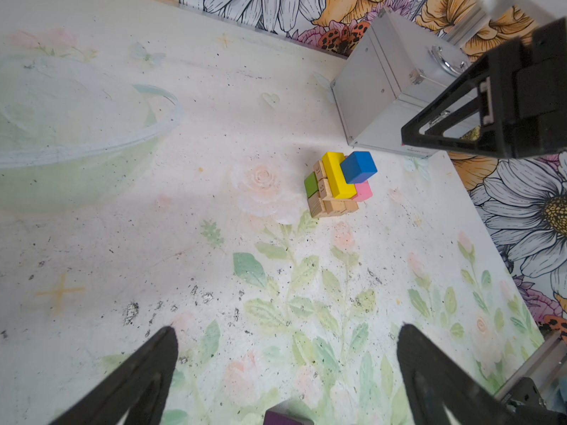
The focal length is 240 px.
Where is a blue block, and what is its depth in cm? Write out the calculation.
Pixel: (358, 167)
Edges: (343, 173), (373, 161)
Size in the image = √((373 - 343)² + (173 - 161)²) = 32 px
Actual size ≈ 4.0 cm
Depth = focal length · actual size / size in the image = 240 · 4.0 / 32 = 30.0 cm
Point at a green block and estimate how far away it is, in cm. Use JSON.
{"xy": [310, 182], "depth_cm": 37.0}
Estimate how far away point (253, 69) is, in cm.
44.2
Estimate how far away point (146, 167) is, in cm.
28.7
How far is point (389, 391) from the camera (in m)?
0.31
